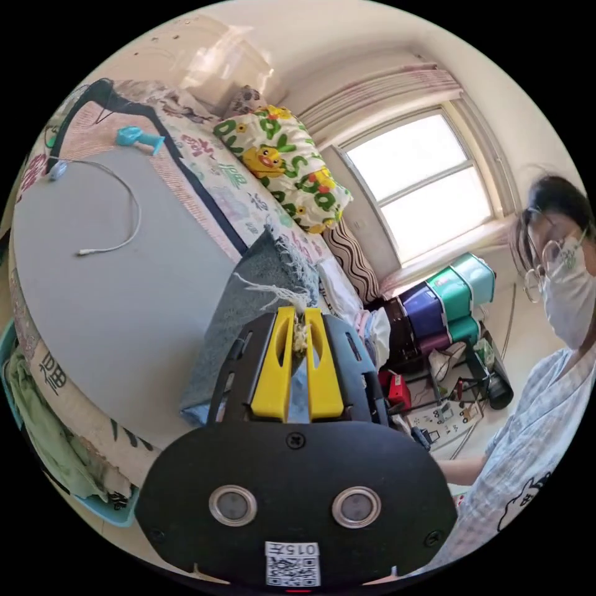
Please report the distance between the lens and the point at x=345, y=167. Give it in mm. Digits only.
1345

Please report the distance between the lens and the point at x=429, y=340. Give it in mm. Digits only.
1435

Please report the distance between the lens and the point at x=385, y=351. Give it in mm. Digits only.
921

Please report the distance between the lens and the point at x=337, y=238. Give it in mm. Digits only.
1394

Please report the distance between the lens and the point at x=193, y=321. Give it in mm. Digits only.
291

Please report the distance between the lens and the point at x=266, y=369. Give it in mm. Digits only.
77

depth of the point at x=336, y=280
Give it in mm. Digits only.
914

